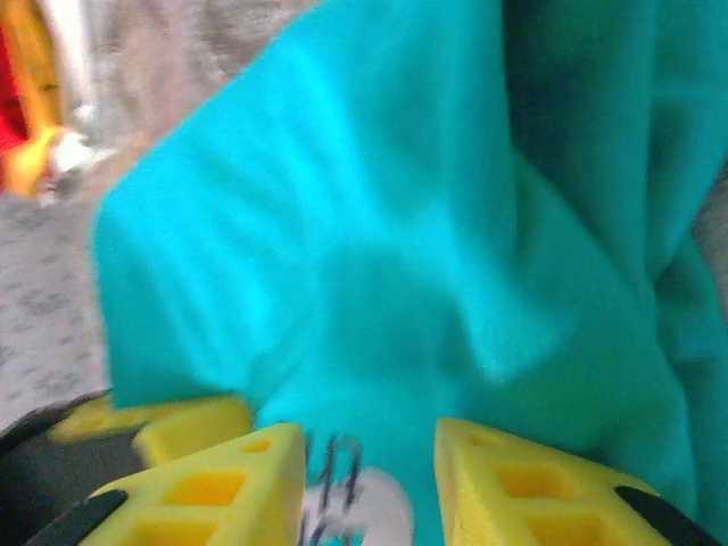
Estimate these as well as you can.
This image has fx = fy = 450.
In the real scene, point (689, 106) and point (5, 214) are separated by 72.6 cm, point to point.
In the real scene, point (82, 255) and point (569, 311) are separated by 53.1 cm, point to point.
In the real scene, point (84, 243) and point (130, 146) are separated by 22.9 cm, point to point.
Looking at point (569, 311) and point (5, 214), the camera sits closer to point (569, 311).
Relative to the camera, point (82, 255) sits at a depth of 47.7 cm.
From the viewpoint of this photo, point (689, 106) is 6.4 cm away.
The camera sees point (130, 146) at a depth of 28.7 cm.
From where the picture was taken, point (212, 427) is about 15.5 cm away.
